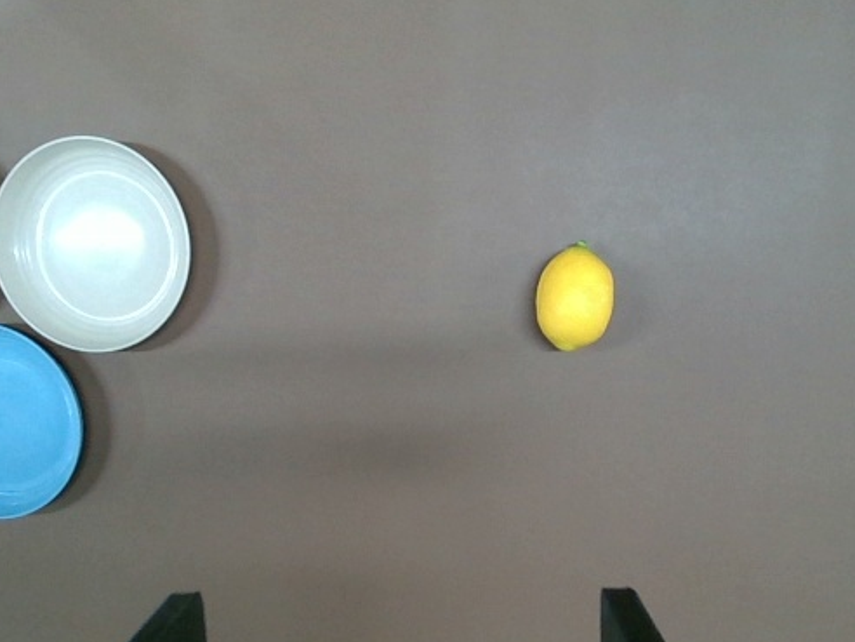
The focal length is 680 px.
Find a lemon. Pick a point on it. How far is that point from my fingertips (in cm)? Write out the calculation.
Where the fingertips would meet: pixel (404, 599), depth: about 16.4 cm
Lemon: pixel (577, 282), depth: about 54.6 cm
Ahead = object depth - fingertip depth = 54.6 - 16.4 = 38.2 cm
Right of the fingertips: about 11.5 cm
Down from the fingertips: about -11.8 cm
Straight-line distance = sqrt(ahead^2 + right^2 + down^2) = sqrt(38.2^2 + 11.5^2 + (-11.8)^2) = 41.6 cm
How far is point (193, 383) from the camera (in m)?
0.654
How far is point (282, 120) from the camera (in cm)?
61.1
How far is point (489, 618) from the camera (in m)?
0.653
